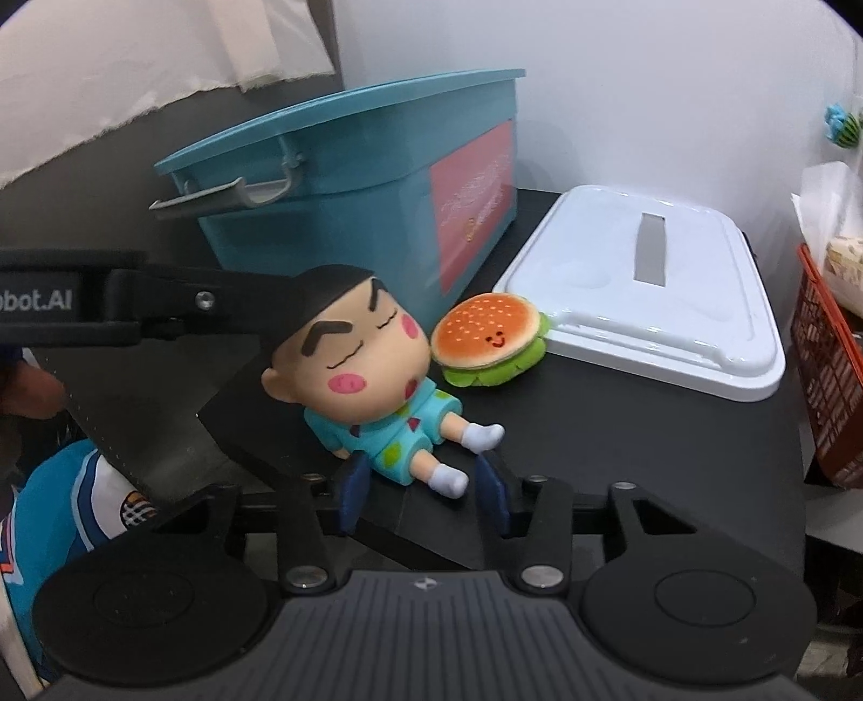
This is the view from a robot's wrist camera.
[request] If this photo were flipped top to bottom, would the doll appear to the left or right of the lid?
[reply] Left.
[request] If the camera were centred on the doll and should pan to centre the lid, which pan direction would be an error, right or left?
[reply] Left.
